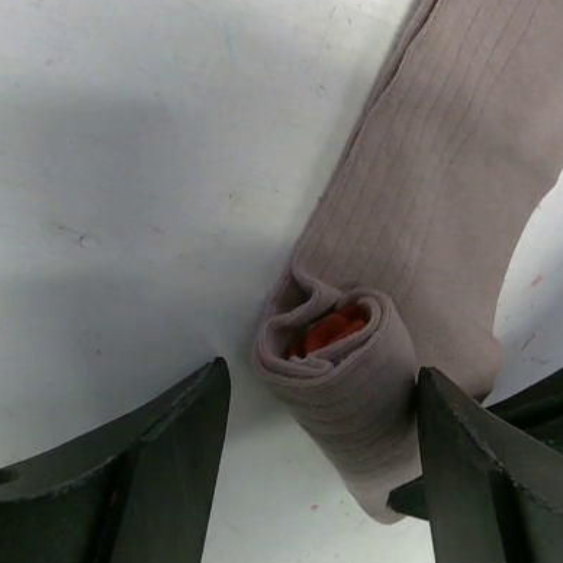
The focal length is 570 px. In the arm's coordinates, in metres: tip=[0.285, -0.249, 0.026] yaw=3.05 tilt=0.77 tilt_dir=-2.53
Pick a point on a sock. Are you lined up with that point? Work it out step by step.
Sock: at (511, 55)
Going straight down, the gripper lands at: (320, 377)
Offset right in the image ≈ 0.077 m
Offset up in the image ≈ 0.078 m
Image right, in the arm's axes = (cos(yaw), sin(yaw)) = (cos(3.05), sin(3.05)) = (-0.996, 0.091)
Image up, in the arm's axes = (-sin(yaw), cos(yaw)) = (-0.091, -0.996)
Move = offset right × image right + offset up × image up = 0.077 × (-0.996, 0.091) + 0.078 × (-0.091, -0.996) = (-0.084, -0.071) m
New position = tip + move = (0.285, -0.249) + (-0.084, -0.071) = (0.201, -0.320) m
Distance to move = √((-0.084)² + (-0.071)²) = 0.110 m
Lined up (within 0.02 m)? 0.110 ≥ 0.02, so no
